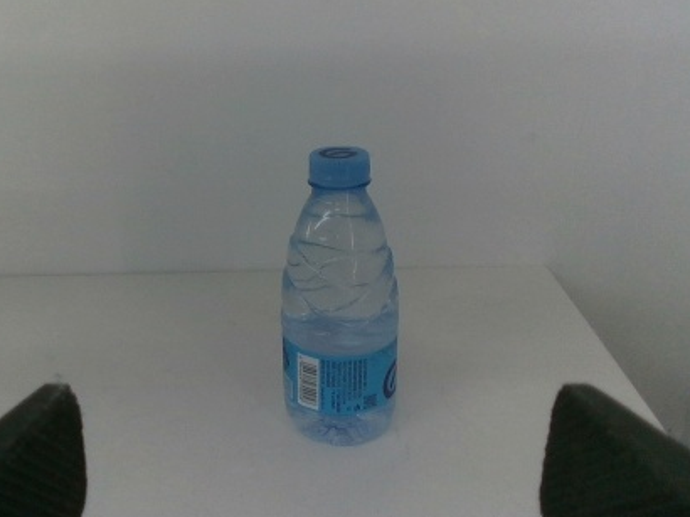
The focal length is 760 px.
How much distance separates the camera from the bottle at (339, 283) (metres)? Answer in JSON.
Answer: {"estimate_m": 0.392}
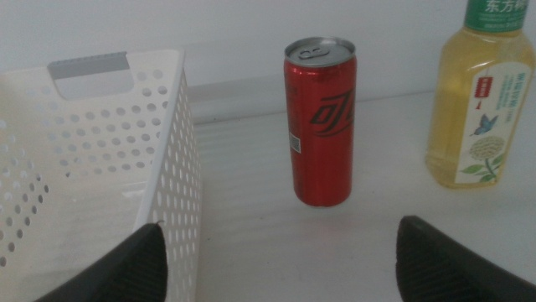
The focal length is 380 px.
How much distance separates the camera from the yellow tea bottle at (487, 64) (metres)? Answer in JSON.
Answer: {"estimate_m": 0.280}
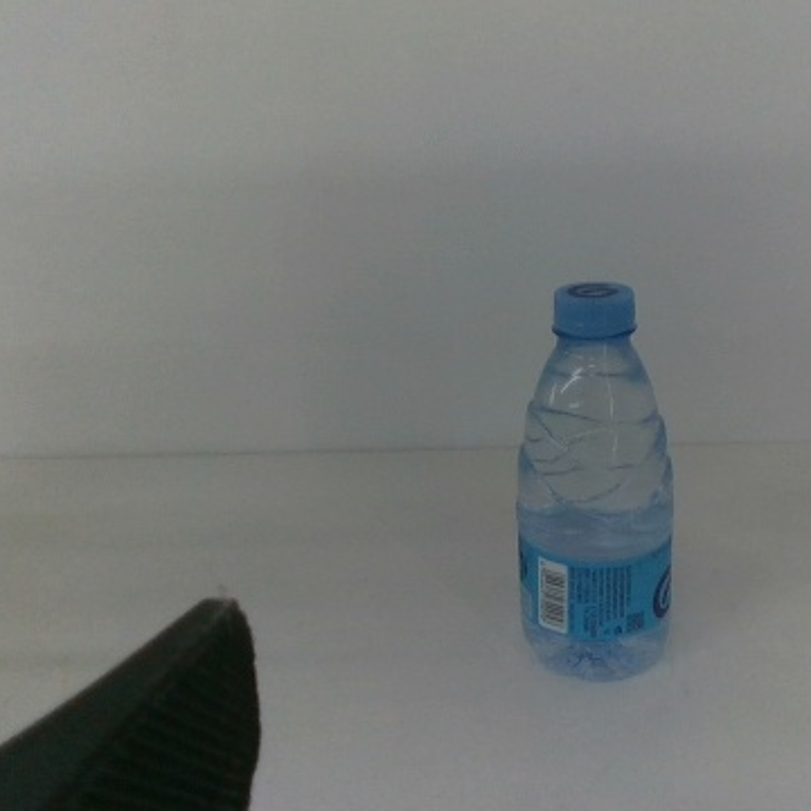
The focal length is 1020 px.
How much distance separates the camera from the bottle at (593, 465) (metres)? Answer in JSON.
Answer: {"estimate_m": 0.393}
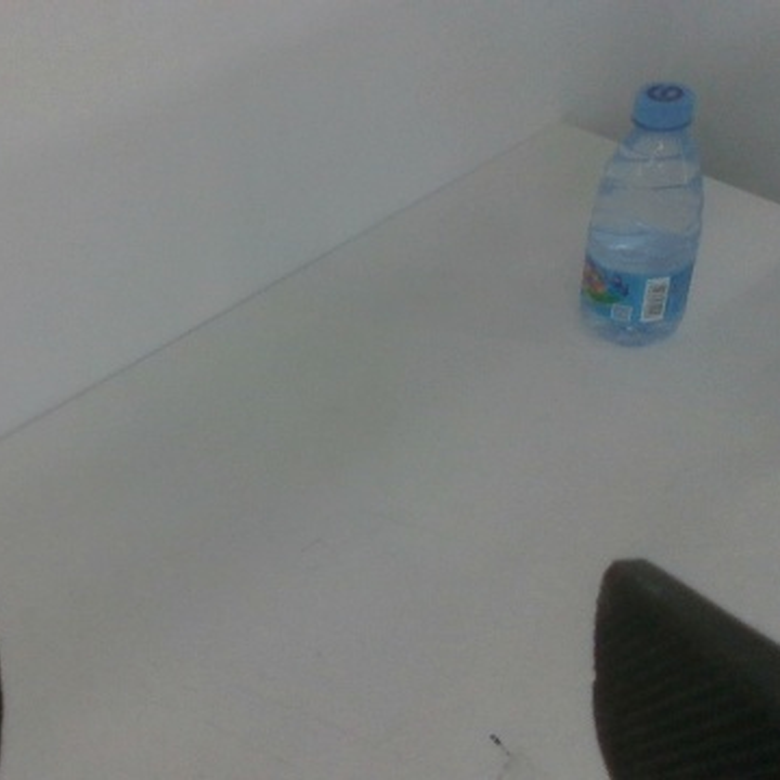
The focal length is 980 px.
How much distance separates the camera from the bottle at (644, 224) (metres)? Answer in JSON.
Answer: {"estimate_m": 0.563}
